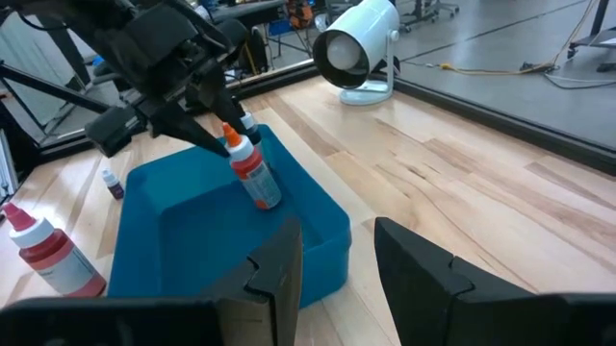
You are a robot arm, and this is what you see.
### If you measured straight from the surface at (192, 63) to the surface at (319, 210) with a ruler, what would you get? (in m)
0.190

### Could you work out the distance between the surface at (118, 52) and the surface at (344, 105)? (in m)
0.413

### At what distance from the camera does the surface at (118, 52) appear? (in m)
0.266

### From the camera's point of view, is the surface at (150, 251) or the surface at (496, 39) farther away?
surface at (496, 39)

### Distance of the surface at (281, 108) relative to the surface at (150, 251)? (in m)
0.410

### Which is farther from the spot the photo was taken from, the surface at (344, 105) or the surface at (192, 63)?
surface at (344, 105)

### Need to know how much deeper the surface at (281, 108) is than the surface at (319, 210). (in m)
0.350

